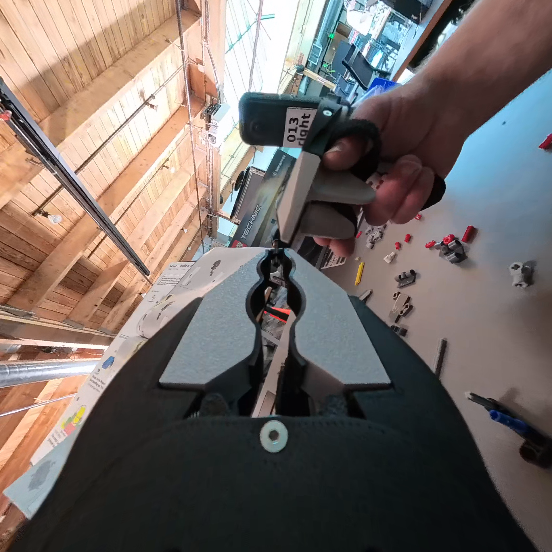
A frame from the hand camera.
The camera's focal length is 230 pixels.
Query: i need the depth for point [84, 199]
Answer in a sentence.
Result: It's 104.7 inches away.
Query: Determine whether point [467, 329] or point [211, 69] is closer to the camera. Answer in a sentence.
Result: I'd say point [467, 329].
Query: What is the distance between the camera and point [38, 475]? Tell me briefly.
Result: 12.7 inches, roughly.
Query: Distance from point [381, 379] to point [84, 199]? Tell me briefly.
Result: Roughly 139.4 inches.
Query: What distance separates point [381, 379] from the camera? Tell me briefly.
Result: Maybe 2.5 inches.
